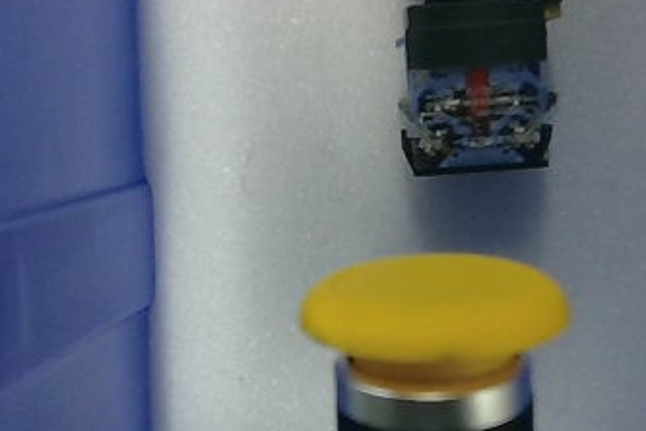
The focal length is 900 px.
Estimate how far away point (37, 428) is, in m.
0.180
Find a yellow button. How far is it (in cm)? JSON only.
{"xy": [452, 315], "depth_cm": 14.0}
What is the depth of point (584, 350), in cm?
24.7
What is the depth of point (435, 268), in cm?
16.2
